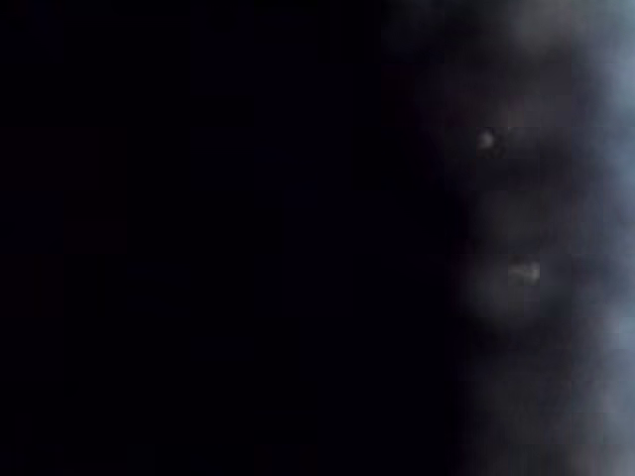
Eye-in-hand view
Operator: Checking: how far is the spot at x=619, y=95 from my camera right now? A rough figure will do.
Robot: 7 cm
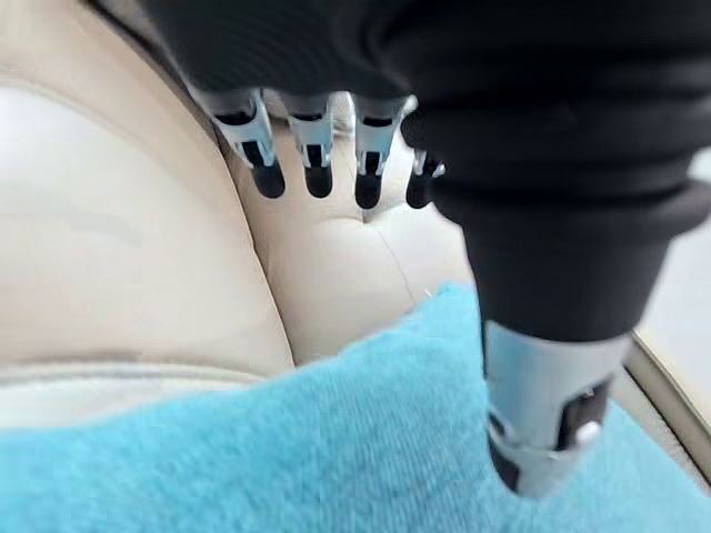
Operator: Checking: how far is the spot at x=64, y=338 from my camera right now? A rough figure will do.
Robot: 11 cm
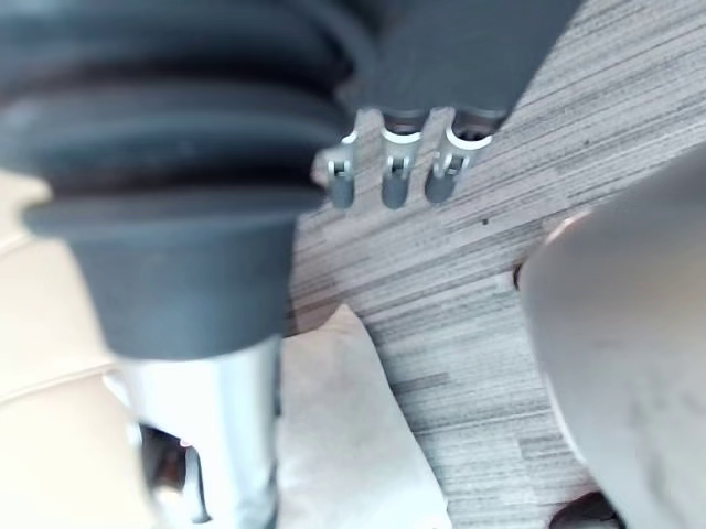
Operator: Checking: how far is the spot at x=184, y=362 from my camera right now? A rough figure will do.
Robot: 8 cm
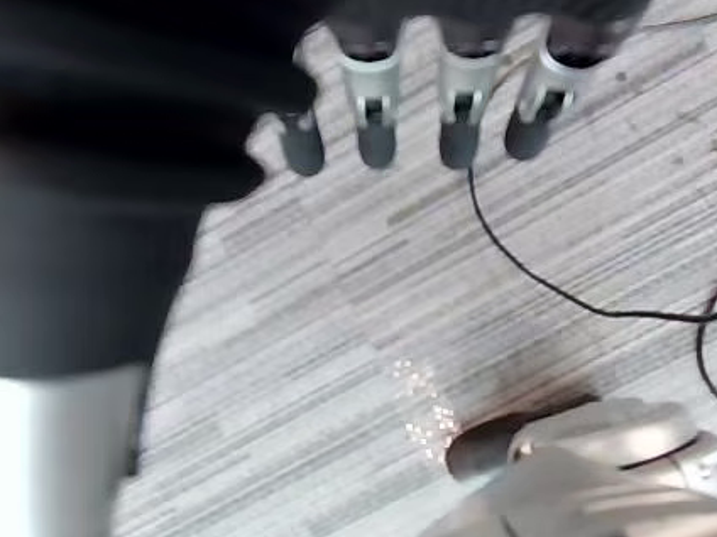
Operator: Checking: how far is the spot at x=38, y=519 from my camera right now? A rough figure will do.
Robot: 12 cm
